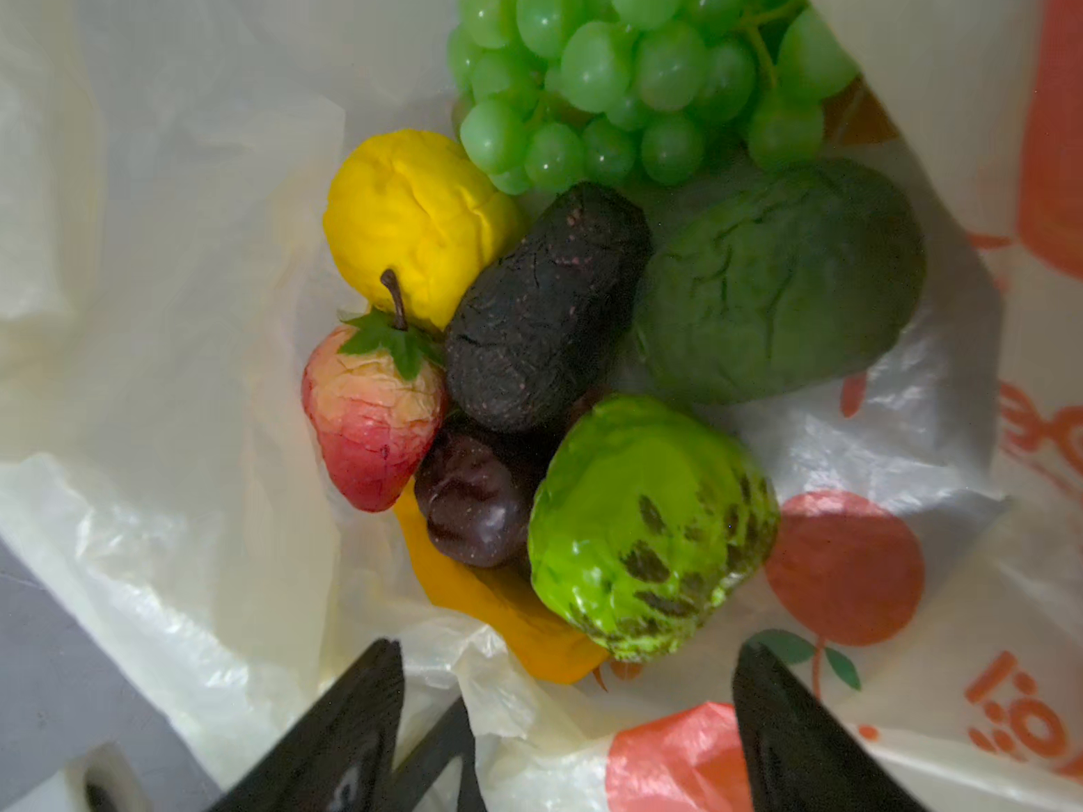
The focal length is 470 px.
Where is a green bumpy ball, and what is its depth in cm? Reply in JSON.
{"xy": [645, 528], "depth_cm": 11.8}
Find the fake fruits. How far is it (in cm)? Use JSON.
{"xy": [582, 340], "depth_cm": 14.6}
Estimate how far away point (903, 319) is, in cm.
10.9
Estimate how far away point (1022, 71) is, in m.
0.065
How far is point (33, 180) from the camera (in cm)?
7.2
